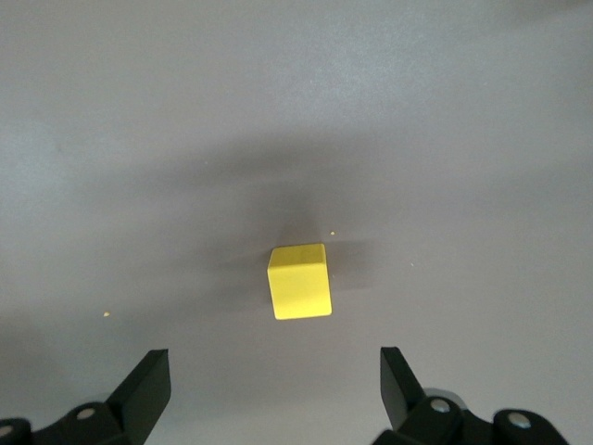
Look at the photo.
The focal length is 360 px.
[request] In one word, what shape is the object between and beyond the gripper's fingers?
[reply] Cube
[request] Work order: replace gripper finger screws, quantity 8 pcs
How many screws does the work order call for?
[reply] 8 pcs
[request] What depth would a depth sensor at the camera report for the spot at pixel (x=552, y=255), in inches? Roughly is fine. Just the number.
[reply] 13
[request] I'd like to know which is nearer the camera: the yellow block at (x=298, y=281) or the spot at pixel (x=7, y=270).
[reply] yellow block at (x=298, y=281)
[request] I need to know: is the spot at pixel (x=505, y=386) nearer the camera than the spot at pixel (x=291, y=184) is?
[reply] No
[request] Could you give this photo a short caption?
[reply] Block in front of a gripper
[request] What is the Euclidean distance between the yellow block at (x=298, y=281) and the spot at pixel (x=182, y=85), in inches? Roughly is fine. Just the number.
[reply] 8
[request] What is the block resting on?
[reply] A plain grey surface
